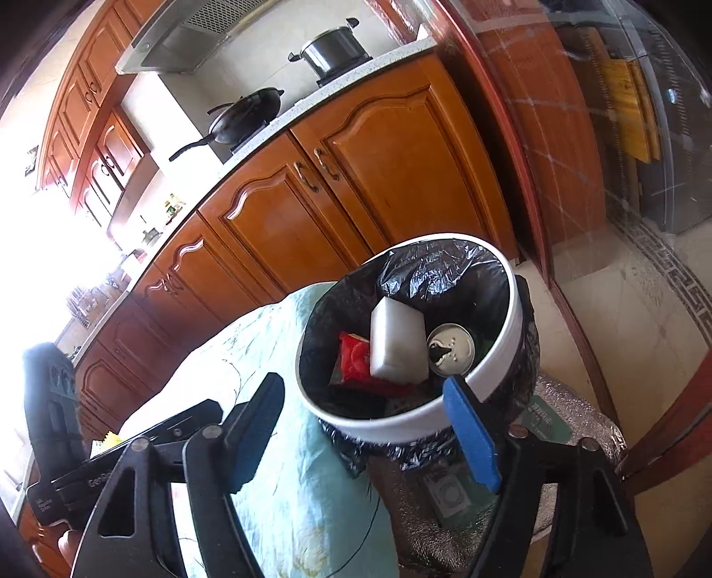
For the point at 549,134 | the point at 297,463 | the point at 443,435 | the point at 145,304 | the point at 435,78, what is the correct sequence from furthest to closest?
the point at 145,304 → the point at 435,78 → the point at 549,134 → the point at 297,463 → the point at 443,435

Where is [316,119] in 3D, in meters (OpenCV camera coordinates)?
(-0.121, -0.496, 0.602)

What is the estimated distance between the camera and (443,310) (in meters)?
0.263

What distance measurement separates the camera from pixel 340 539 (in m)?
0.131

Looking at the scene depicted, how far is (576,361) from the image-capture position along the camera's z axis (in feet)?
1.710

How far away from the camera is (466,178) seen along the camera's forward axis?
67.1cm

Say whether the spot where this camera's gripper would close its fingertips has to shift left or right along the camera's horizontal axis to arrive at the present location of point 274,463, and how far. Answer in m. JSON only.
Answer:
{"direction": "left", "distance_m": 0.078}

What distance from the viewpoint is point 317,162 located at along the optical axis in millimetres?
687

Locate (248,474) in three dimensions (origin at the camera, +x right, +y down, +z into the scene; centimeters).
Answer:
(-3.6, 5.4, 7.0)

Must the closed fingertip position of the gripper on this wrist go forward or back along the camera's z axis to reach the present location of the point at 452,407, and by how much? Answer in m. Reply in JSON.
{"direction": "back", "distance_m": 0.028}

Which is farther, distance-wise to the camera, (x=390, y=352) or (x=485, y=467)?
(x=390, y=352)

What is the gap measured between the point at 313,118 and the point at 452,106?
1.197ft

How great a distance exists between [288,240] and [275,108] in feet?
1.820

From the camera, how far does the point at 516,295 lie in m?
0.159

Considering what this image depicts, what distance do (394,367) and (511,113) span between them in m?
0.582

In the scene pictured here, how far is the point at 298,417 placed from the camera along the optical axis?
9.02 inches

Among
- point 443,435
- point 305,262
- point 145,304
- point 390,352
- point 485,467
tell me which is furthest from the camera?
point 145,304

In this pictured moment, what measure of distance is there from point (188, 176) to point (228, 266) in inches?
22.14

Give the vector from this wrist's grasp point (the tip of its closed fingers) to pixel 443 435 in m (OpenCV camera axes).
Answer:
(0.050, 0.045, 0.024)

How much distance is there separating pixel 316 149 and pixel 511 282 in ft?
2.245

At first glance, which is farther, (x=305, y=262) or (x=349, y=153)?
(x=305, y=262)

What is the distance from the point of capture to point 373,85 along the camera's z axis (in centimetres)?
52.7

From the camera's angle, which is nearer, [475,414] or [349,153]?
[475,414]

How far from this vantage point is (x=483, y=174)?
2.126 ft

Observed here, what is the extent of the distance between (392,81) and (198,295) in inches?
45.35

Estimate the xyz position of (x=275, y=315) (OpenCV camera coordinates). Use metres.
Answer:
(-0.136, 0.016, 0.419)

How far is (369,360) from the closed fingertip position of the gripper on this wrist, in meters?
0.126
